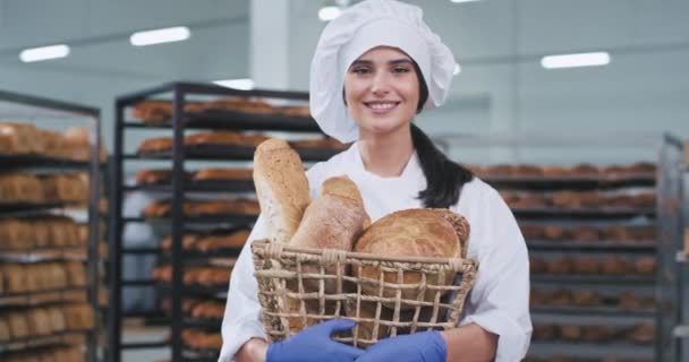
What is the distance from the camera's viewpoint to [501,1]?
798cm

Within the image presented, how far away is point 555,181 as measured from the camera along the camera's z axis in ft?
19.6

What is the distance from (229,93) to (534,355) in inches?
104

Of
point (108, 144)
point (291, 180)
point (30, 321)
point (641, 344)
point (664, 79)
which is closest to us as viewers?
point (291, 180)

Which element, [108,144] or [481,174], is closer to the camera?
[481,174]

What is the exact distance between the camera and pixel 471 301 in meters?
1.54

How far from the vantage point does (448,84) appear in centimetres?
164

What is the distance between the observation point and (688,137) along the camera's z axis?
7.11 metres

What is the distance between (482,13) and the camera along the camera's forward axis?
26.3 ft

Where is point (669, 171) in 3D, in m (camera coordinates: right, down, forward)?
(1.92, -0.06, 5.65)

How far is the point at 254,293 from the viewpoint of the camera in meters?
1.57

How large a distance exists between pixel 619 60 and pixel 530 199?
6.81 ft

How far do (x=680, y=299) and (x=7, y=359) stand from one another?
4.08 metres

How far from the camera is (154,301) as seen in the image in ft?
30.7

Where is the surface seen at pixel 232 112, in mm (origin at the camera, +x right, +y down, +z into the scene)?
(-561, -344, 4793)

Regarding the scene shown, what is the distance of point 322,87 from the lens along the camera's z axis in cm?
165

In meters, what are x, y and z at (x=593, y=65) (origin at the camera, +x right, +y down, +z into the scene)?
(1.97, -0.92, 7.56)

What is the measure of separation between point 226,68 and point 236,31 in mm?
385

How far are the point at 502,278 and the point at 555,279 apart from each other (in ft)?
15.1

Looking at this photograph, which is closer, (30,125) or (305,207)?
(305,207)

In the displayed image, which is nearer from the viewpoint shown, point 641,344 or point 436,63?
point 436,63

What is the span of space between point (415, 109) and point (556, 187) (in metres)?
4.70

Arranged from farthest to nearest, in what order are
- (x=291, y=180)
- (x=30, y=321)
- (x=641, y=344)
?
(x=641, y=344) > (x=30, y=321) > (x=291, y=180)
